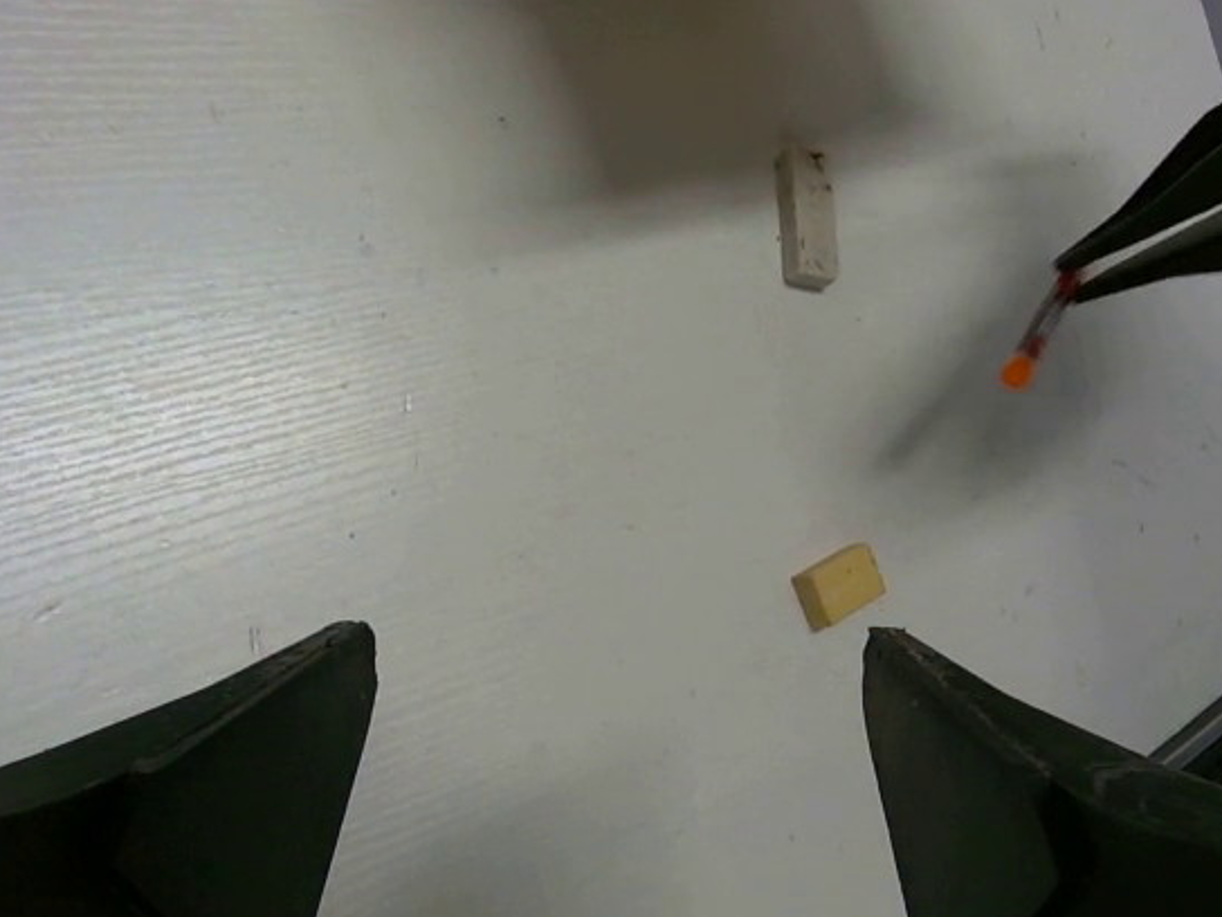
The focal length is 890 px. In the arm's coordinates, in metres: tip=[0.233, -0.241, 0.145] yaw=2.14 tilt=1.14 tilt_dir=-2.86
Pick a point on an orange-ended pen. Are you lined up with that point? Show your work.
Orange-ended pen: pixel (1050, 311)
Spot straight below the gripper: (394, 667)
Offset right in the image ≈ 0.226 m
Offset up in the image ≈ 0.140 m
Image right, in the arm's axes = (cos(yaw), sin(yaw)) = (cos(2.14), sin(2.14)) = (-0.539, 0.842)
Image up, in the arm's axes = (-sin(yaw), cos(yaw)) = (-0.842, -0.539)
Move = offset right * image right + offset up * image up = 0.226 * (-0.539, 0.842) + 0.140 * (-0.842, -0.539) = (-0.240, 0.115) m
New position = tip + move = (0.233, -0.241) + (-0.240, 0.115) = (-0.007, -0.126) m
Length of the move = sqrt((-0.240)^2 + 0.115^2) = 0.266 m
Lined up (within 0.02 m)? 0.266 >= 0.02, so no
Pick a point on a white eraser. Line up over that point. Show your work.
White eraser: pixel (805, 187)
Spot straight below the gripper: (394, 667)
Offset right in the image ≈ 0.147 m
Offset up in the image ≈ 0.192 m
Image right, in the arm's axes = (cos(yaw), sin(yaw)) = (cos(2.14), sin(2.14)) = (-0.539, 0.842)
Image up, in the arm's axes = (-sin(yaw), cos(yaw)) = (-0.842, -0.539)
Move = offset right * image right + offset up * image up = 0.147 * (-0.539, 0.842) + 0.192 * (-0.842, -0.539) = (-0.241, 0.020) m
New position = tip + move = (0.233, -0.241) + (-0.241, 0.020) = (-0.008, -0.221) m
Length of the move = sqrt((-0.241)^2 + 0.020^2) = 0.242 m
Lined up before moving (within 0.02 m)? 0.242 >= 0.02, so no
